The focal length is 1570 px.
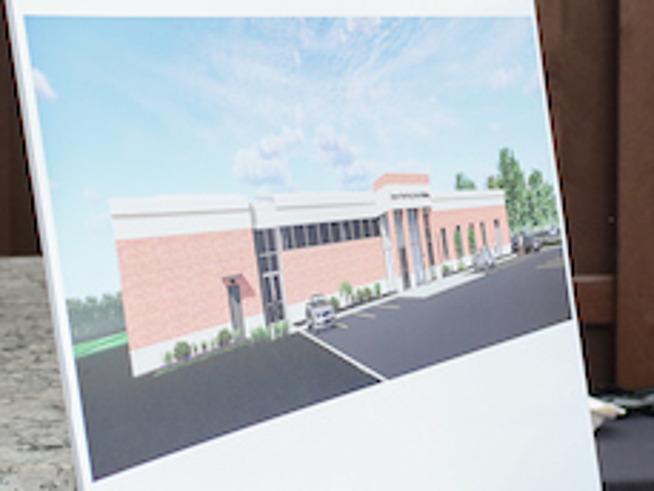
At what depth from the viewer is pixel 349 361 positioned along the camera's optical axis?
1348mm

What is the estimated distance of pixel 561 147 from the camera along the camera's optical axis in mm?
3142

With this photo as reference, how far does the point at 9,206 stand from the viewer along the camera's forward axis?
3.25 meters

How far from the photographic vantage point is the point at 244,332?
124 cm

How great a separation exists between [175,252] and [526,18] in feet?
2.08

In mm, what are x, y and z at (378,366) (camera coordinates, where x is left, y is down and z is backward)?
(-45, 107, -1382)

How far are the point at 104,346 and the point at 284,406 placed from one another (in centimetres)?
20

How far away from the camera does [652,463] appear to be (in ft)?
8.44

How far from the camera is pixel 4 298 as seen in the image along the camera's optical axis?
2.77 m

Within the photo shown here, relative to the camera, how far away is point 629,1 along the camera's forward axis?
10.1 feet

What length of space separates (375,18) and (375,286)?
0.82 feet

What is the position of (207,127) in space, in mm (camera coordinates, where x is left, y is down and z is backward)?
(91, -92, -1231)

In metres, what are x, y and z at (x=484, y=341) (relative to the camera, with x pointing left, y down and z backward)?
(-0.15, 0.09, -1.53)

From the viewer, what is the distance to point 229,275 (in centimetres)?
124

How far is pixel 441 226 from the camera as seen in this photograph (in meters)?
1.50
